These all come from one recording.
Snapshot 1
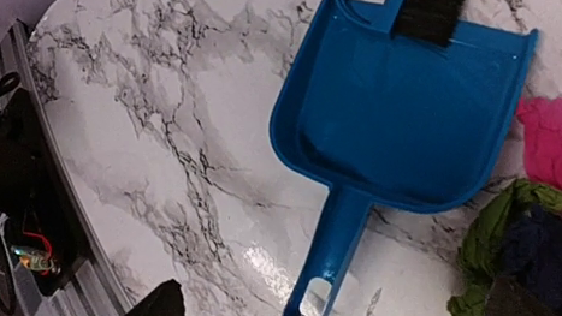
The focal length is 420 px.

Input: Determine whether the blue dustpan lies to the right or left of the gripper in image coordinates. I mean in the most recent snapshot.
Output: right
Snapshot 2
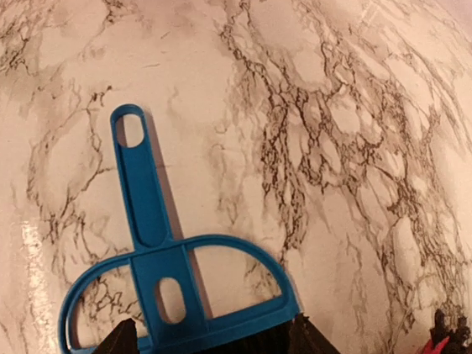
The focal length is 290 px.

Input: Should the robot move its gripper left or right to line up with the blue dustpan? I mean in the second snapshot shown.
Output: left
